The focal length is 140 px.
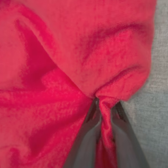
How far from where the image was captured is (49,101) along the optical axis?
4.41 inches

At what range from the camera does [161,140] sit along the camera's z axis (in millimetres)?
80

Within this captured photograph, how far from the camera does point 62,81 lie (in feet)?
0.357

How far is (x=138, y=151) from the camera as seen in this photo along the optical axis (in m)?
0.058

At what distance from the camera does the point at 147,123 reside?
0.084m

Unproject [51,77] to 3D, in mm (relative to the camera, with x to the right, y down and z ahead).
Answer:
(-25, -5, 113)

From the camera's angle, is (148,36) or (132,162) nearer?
(132,162)

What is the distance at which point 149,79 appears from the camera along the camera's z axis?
0.085 meters

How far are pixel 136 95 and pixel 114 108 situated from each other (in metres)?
0.016

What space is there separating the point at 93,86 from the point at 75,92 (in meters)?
0.017

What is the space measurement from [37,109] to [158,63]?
0.093 metres

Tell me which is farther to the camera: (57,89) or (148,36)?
(57,89)

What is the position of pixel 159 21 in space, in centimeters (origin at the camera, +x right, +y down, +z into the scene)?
(4.8, -4.0, 8.6)

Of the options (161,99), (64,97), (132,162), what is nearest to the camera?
(132,162)

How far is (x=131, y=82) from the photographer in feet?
0.281

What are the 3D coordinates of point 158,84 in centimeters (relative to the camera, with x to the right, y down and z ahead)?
(4.6, 0.0, 8.3)

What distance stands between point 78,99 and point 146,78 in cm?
4.9

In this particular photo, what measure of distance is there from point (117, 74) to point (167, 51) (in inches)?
1.33

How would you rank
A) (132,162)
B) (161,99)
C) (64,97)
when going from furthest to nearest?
(64,97), (161,99), (132,162)

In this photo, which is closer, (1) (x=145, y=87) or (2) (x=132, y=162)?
(2) (x=132, y=162)

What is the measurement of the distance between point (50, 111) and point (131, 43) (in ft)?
0.245

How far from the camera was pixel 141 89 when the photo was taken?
0.284 ft

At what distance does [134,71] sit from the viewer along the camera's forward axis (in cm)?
8.5
